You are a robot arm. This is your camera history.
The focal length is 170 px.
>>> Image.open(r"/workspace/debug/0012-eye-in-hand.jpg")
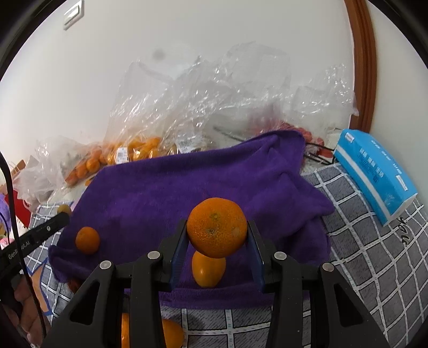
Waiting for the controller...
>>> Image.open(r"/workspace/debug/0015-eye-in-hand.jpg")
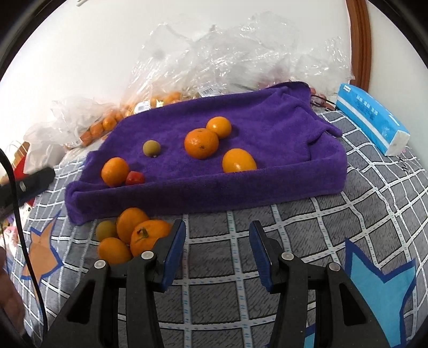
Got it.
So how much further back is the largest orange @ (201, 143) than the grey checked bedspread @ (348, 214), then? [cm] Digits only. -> 6.4
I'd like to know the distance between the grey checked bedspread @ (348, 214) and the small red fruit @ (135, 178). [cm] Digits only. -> 22.9
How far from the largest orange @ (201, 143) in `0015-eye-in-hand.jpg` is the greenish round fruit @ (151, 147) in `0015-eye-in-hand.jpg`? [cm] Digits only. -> 7.9
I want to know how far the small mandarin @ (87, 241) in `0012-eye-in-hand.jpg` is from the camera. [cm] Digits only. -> 15.7
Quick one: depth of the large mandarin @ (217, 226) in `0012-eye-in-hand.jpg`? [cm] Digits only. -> 9.5
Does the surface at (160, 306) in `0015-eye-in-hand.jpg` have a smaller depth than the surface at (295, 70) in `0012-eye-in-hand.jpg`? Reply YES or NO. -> YES.
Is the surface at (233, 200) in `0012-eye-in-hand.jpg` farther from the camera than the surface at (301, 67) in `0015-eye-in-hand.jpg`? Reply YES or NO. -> NO.
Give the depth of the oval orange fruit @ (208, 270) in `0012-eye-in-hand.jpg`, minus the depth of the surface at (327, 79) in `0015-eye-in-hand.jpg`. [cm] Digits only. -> -16.2
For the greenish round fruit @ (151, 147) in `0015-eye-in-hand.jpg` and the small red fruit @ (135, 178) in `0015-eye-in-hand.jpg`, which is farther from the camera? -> greenish round fruit
